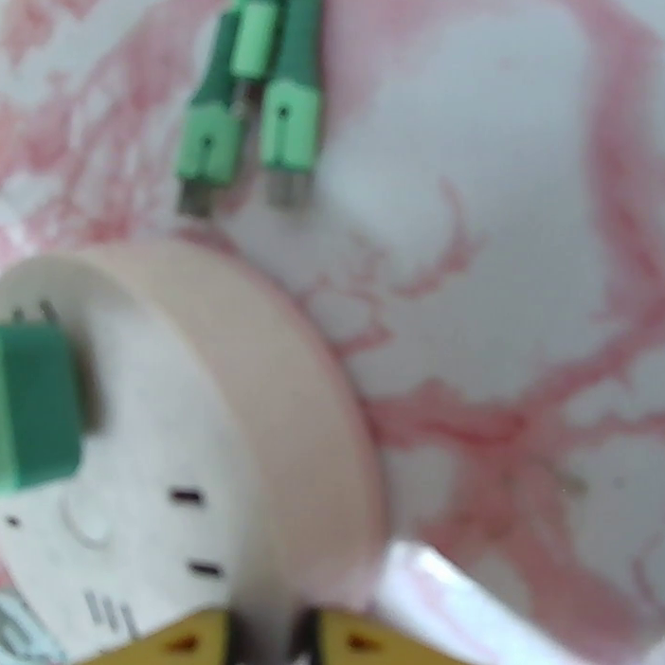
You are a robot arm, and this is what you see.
Need the left-right offset of the socket at (238, 404) wrt the fingertips.
=> Around 0.8 centimetres to the left.
What planar nudge makes the fingers point straight at the plug at (22, 412)?
=> Adjust 4.0 centimetres to the left and 3.4 centimetres up.
To aim straight at the socket at (238, 404), how far up or down in the gripper frame should the gripper travel?
=> Offset is 3.6 centimetres up.
